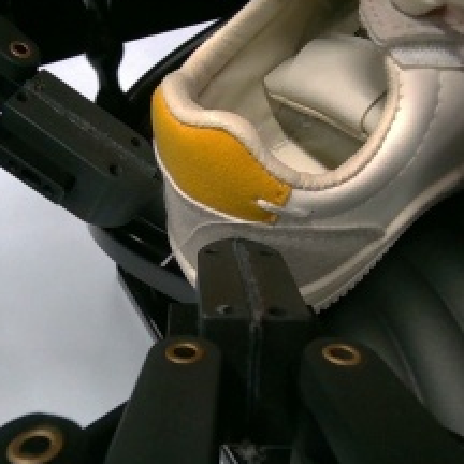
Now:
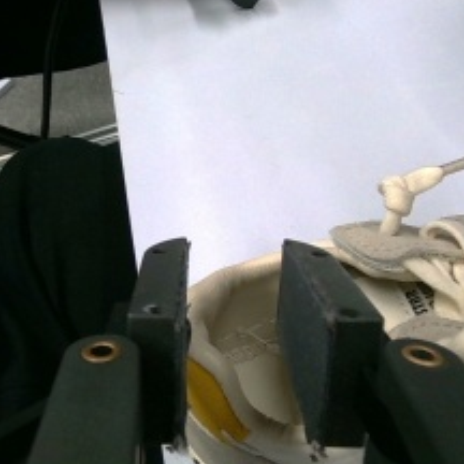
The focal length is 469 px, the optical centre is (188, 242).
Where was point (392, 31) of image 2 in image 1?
[45, 341]
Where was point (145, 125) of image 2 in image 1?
out of view
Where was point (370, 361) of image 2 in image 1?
on the gripper
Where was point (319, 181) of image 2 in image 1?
out of view
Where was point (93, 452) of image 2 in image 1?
on the gripper
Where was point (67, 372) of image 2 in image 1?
on the gripper
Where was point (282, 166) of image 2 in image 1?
out of view
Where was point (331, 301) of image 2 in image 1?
on the gripper
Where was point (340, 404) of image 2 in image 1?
on the gripper
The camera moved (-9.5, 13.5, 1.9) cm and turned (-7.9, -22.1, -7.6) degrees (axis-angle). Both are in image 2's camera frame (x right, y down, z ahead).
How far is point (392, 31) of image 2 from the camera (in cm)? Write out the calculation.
In image 1: (45, 341)
Lens distortion: small
Corrected for the turn = (45, 341) rotated by (7.9, 22.1, 7.6) degrees = (224, 265)
Disparity in y = 265 - 31 = 234 px
Pixels from centre = 265 - 242 = 23 px
Depth = (focal length * move down - pixels from centre * move ahead) / disparity = (469 * 13.5 - 23 * 1.9) / 234 = (6331.5 - 43.7) / 234 = 6287.8 / 234 = 26.9 cm
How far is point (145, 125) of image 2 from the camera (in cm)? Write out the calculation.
In image 1: out of view, so can't triangulate
Estimated depth ~ 26.8 cm
